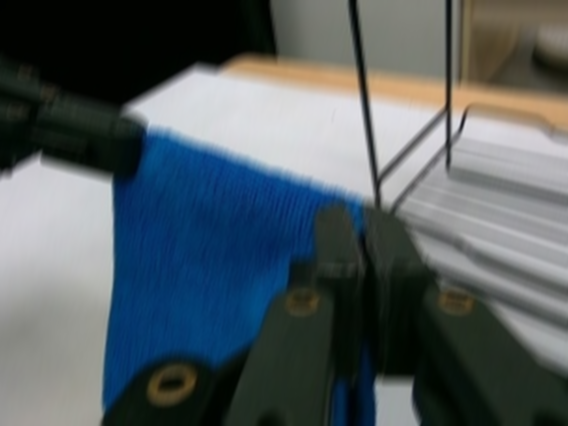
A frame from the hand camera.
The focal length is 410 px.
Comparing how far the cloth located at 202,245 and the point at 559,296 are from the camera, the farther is the point at 559,296.
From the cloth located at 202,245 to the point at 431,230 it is 19.7 centimetres.
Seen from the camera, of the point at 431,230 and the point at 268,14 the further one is the point at 268,14.
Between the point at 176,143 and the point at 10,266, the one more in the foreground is the point at 176,143.
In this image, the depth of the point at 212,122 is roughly 52.9 centimetres.
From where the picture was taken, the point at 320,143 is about 43.2 centimetres away.
